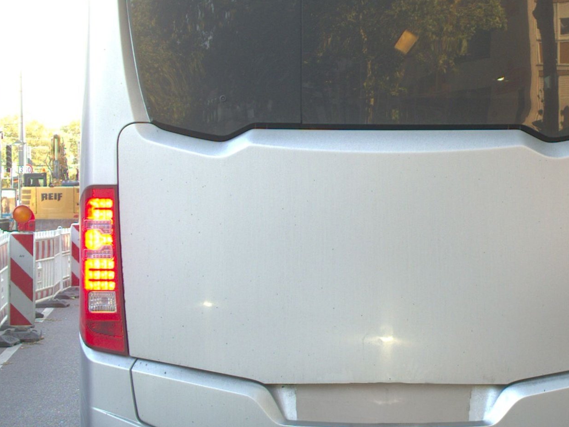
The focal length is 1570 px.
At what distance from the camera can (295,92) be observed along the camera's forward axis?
20.6 ft

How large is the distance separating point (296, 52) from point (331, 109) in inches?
10.4

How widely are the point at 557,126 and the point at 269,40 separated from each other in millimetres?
1199

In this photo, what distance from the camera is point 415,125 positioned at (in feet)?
20.7

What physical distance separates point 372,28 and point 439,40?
0.28 m

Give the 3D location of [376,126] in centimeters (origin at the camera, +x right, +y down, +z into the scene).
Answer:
(37, -34, 627)

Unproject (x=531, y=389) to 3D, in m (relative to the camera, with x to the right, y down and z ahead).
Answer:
(0.98, 0.69, 6.24)

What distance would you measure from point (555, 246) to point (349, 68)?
3.54 feet

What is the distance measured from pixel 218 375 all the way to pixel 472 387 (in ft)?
3.34

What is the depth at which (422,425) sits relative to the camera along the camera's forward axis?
623 centimetres

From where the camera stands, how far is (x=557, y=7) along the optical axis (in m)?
6.25

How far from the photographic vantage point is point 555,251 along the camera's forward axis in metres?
6.29

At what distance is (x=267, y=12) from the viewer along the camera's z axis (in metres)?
6.25

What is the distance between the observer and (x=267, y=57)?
631 cm

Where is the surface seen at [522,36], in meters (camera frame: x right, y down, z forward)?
(0.95, -0.70, 6.27)

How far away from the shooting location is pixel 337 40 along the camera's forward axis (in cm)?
627

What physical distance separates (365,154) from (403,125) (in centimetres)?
19

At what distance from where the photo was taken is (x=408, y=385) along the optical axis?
6.30m
